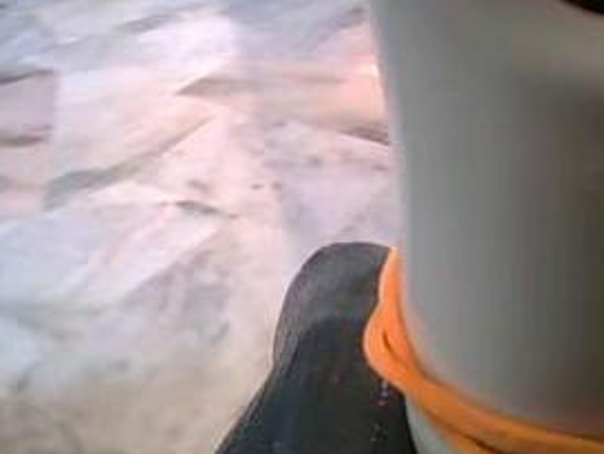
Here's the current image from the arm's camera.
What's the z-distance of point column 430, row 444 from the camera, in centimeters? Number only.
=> 6.1
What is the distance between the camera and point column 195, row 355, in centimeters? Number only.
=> 122.4
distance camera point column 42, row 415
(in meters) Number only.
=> 1.174
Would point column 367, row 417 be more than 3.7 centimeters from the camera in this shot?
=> Yes
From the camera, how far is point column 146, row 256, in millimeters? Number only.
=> 1434
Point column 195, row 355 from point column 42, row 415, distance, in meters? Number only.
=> 0.194
